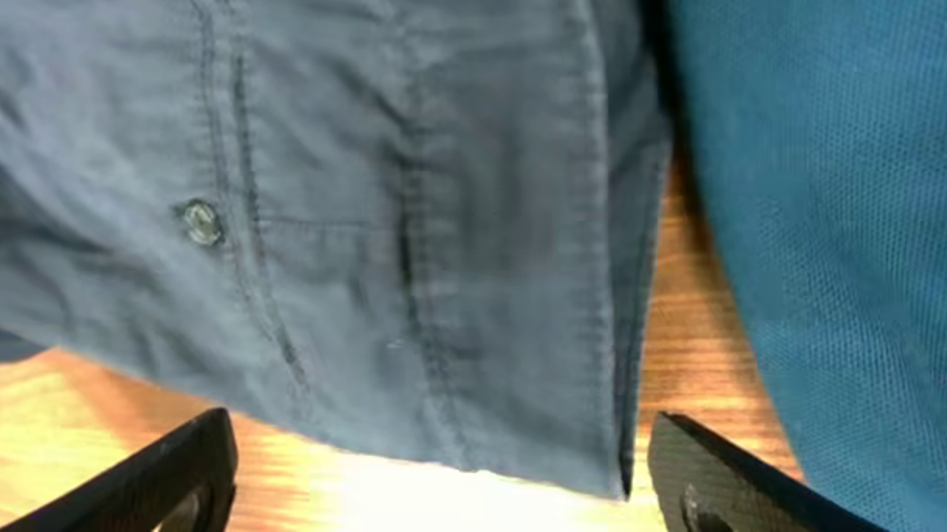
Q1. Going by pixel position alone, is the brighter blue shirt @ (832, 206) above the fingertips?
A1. Yes.

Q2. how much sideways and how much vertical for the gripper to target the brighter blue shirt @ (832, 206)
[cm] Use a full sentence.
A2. The end effector points straight at the brighter blue shirt @ (832, 206) after shifting 7.0 cm right and 4.0 cm up.

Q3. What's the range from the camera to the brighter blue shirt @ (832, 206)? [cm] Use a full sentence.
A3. The photo places the brighter blue shirt @ (832, 206) at a depth of 9.3 cm.

